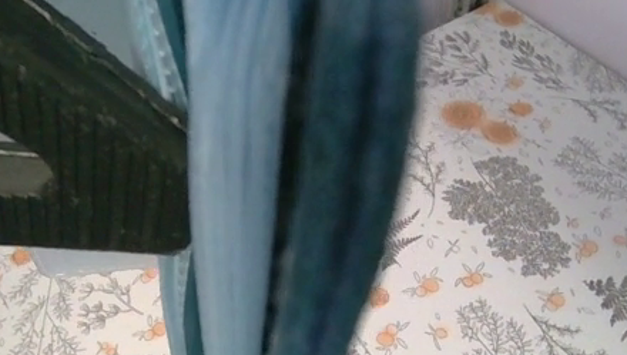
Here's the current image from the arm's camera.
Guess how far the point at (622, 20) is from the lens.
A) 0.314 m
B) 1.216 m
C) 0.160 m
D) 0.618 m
D

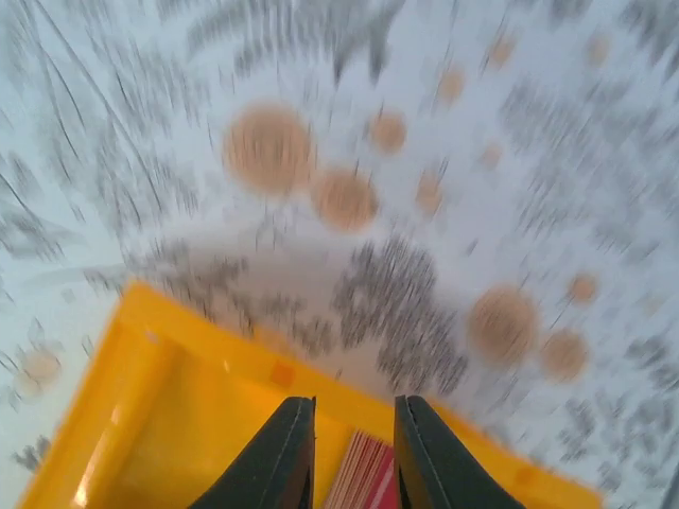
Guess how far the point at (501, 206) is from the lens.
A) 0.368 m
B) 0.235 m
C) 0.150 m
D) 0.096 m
B

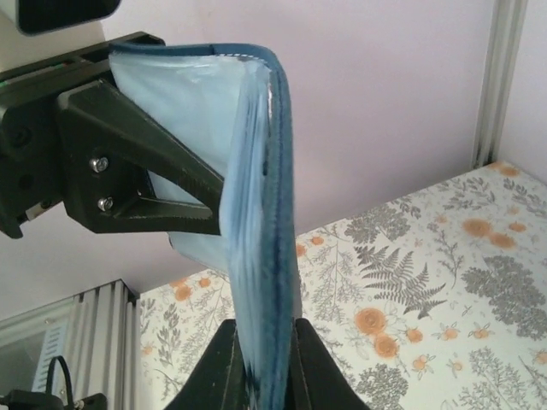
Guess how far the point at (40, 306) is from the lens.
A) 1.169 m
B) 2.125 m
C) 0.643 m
C

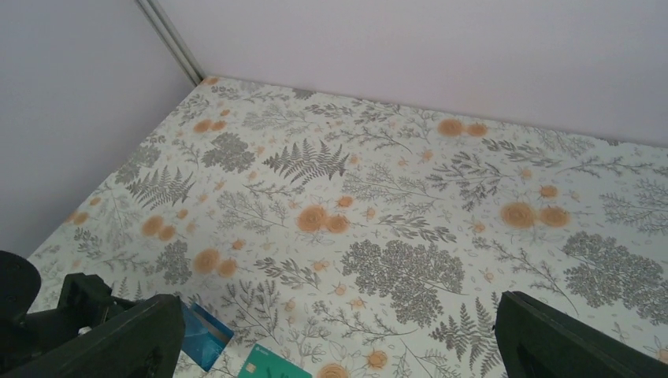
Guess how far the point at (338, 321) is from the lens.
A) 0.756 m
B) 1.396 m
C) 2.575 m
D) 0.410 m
D

